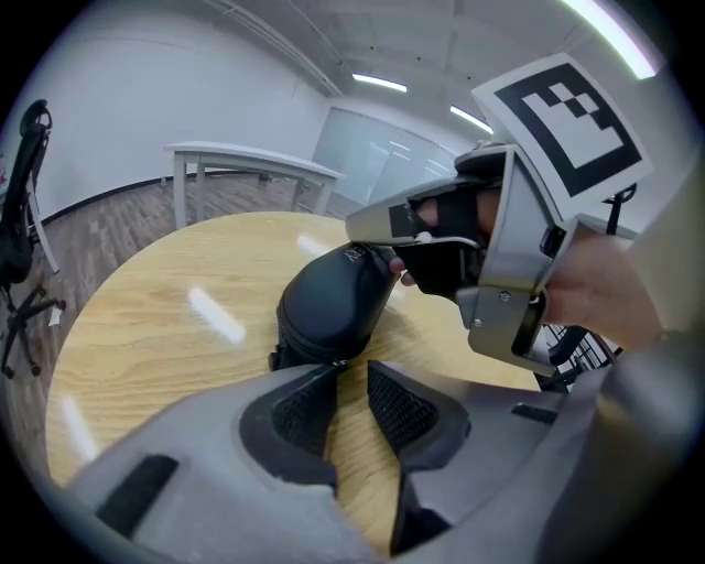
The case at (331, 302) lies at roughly 9.7 cm from the camera.
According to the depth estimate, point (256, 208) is 187.4 cm from the camera.
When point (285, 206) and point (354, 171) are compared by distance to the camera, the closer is point (285, 206).
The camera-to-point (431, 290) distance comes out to 14.7 cm.
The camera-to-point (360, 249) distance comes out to 13.7 cm.
